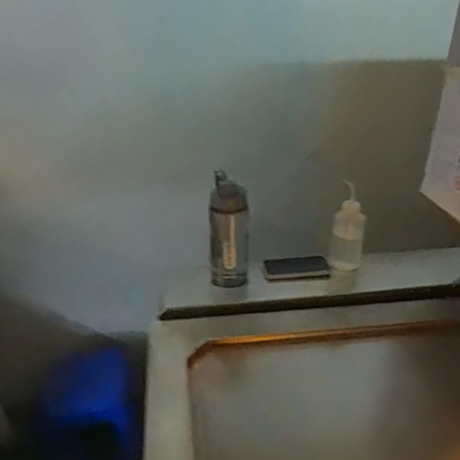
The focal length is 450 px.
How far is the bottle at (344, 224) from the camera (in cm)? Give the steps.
Endpoints: (351, 182), (339, 270)
Physical span: about 22.4 cm
Span in the image = sqrt((351 - 339)^2 + (270 - 182)^2) = 89 px
Depth = focal length * physical span / span in the image = 450 * 22.4 / 89 = 113.3 cm
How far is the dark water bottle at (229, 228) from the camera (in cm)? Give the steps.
Endpoints: (223, 170), (223, 287)
Physical span: about 27.6 cm
Span in the image = 287 - 170 = 117 px
Depth = focal length * physical span / span in the image = 450 * 27.6 / 117 = 106.2 cm
